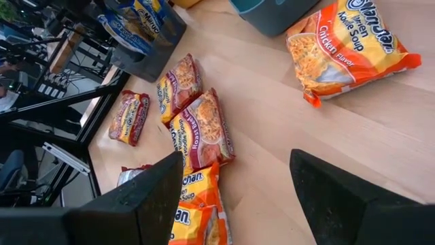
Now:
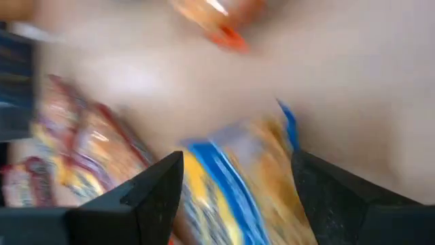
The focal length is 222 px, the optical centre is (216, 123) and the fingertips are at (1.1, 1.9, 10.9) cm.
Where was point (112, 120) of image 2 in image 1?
[216, 101]
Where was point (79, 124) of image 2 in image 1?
[196, 94]
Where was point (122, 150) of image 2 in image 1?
[214, 119]
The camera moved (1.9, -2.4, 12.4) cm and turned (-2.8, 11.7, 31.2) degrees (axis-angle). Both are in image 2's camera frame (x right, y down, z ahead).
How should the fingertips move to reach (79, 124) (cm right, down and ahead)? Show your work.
Same point in image 1: (196, 94)
Lens distortion: small
Without the rotation = (196, 94) rotated by (2.8, -11.7, -31.2) degrees = (135, 110)
Shift in x = 135 - 79 = 56 px
Pixels from centre = 135 - 216 = -81 px
Depth = (focal length * move right - pixels from centre * move ahead) / shift = (222 * 1.9 - (-81) * 12.4) / 56 = (421.8 - (-1004.4)) / 56 = 1426.2 / 56 = 25.5 cm
Right of the camera ~ -16.0 cm
Down from the camera ~ 0.2 cm
From the fingertips = (right, down, depth) - fingertips = (-16.0, 0.2, 25.5) - (1.1, 1.9, 10.9) = (-17.1, -1.7, 14.6) cm
Between the fingers? no
